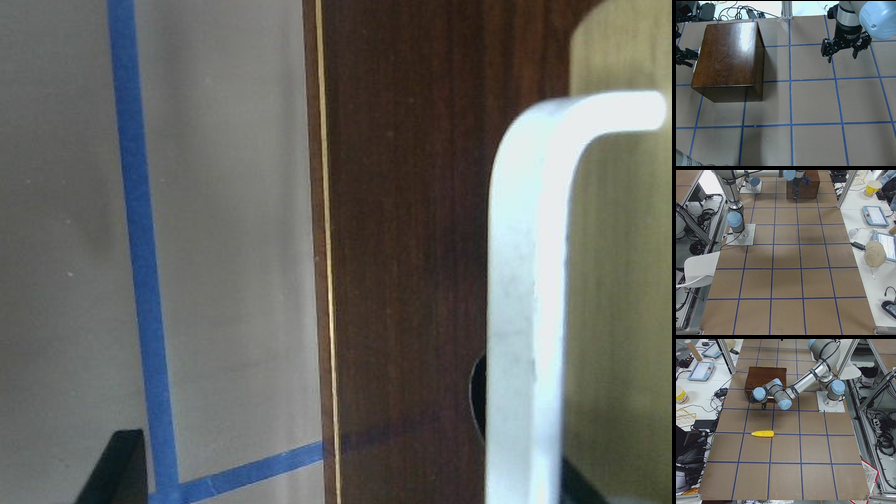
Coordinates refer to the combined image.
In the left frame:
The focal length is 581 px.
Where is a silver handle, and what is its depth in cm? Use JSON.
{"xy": [521, 303], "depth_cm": 12.3}
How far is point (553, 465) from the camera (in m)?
0.117
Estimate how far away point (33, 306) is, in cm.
21.7
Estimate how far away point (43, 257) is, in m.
0.216
